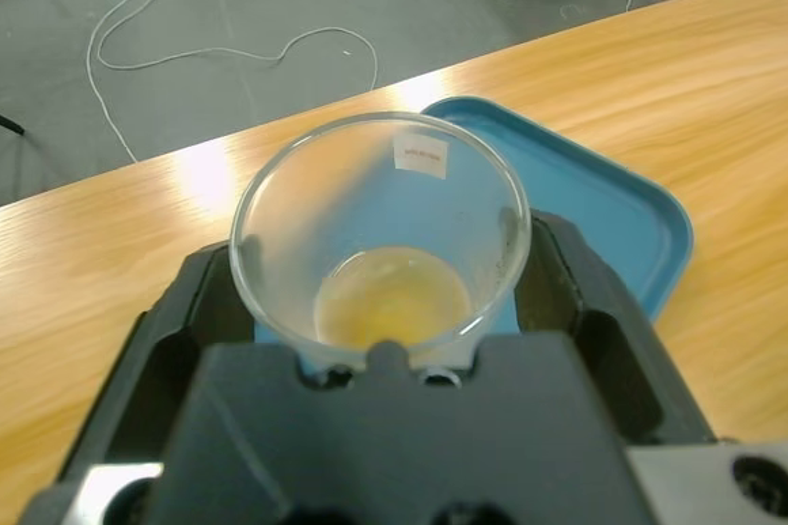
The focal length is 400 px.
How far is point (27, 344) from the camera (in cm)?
22.3
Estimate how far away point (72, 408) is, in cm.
20.5
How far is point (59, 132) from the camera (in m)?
1.257
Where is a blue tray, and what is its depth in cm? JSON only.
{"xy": [629, 219], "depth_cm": 22.7}
